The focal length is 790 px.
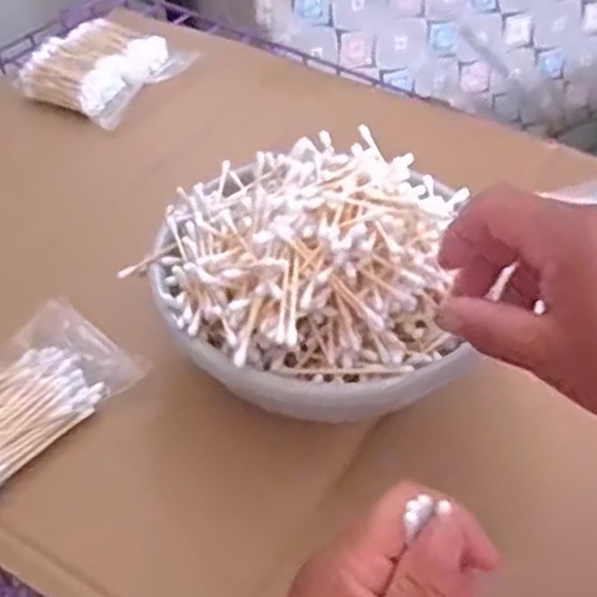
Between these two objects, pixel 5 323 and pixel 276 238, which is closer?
pixel 276 238

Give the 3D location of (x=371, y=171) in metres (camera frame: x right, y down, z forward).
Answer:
(0.037, -0.065, 0.407)

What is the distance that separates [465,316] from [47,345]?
0.792ft

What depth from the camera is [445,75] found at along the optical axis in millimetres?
925

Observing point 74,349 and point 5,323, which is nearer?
point 74,349

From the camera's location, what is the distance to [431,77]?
918 mm

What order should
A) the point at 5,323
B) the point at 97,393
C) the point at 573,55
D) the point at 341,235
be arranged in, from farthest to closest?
the point at 573,55 > the point at 5,323 > the point at 97,393 > the point at 341,235

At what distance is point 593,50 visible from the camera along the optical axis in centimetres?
97.4

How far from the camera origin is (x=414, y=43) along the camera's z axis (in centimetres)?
88.5

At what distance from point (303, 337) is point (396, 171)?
0.328 feet

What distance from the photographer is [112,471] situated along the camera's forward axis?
1.328 feet

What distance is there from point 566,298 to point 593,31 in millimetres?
774

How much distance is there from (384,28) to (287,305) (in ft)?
1.945

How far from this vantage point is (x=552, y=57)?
37.75 inches

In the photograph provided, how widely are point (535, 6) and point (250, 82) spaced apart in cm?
42.2

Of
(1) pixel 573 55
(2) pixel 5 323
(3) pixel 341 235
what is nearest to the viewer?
(3) pixel 341 235

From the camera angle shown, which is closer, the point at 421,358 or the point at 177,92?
the point at 421,358

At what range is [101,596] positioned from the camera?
358mm

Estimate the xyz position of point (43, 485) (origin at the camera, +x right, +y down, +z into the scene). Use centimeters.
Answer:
(-12.9, 9.5, 40.1)

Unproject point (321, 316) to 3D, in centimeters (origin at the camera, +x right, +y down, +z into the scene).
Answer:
(1.2, 0.9, 39.4)

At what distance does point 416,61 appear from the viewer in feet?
2.954

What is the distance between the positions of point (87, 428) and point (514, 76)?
2.409 feet

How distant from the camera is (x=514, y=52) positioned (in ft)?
3.059
